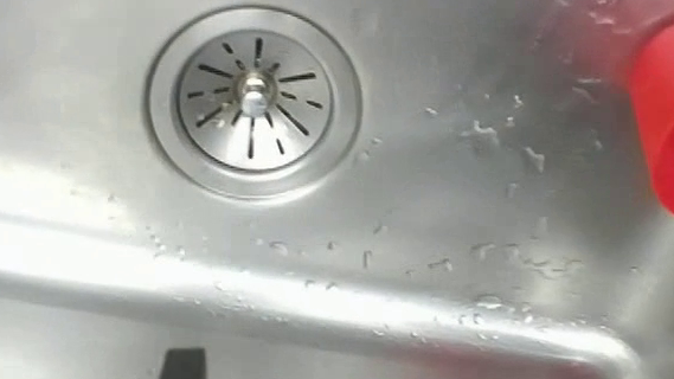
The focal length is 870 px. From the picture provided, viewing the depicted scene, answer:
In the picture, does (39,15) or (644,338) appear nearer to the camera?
(39,15)

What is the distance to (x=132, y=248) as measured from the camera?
0.512 metres

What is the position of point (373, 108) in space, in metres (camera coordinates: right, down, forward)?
(0.019, -0.041, 0.460)

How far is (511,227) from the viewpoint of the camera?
50.4cm

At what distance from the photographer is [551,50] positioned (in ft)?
1.451

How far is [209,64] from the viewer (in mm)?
445

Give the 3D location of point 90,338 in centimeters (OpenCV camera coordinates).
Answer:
(-14.5, 8.7, 49.7)

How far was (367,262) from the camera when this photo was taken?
1.701ft

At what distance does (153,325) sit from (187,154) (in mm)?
110

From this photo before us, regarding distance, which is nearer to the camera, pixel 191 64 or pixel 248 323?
pixel 191 64

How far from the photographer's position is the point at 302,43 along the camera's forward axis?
0.439m

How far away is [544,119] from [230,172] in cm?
16.9

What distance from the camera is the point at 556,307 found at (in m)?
0.537

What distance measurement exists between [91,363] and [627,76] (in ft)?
1.074

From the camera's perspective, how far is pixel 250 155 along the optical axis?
475 millimetres

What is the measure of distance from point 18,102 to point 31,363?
0.146 m

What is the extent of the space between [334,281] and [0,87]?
0.717 feet

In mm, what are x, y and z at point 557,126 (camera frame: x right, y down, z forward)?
(114, -32, 467)

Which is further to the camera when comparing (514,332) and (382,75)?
(514,332)

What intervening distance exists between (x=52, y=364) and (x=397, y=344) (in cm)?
20.7

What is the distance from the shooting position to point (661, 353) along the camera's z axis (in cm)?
50.7
